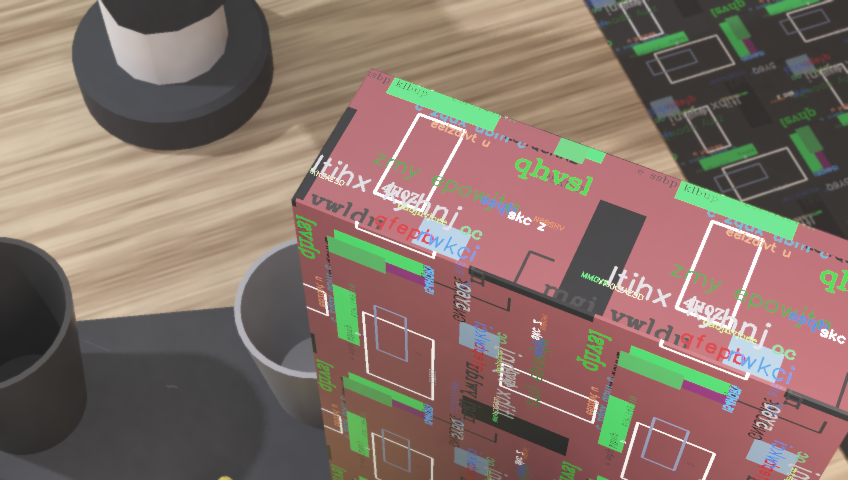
Q1. distance the surface at x=133, y=38 and the surface at x=411, y=460
Options: 7 centimetres | 15 centimetres | 32 centimetres
A1. 32 centimetres

Q2. Relative to the camera, is the surface at x=266, y=93 farther off than the surface at x=785, y=97?
Options: No | Yes
A2. No

Q3. The surface at x=133, y=38 — depth?
Options: 14 centimetres | 44 centimetres | 79 centimetres | 25 centimetres
A3. 79 centimetres

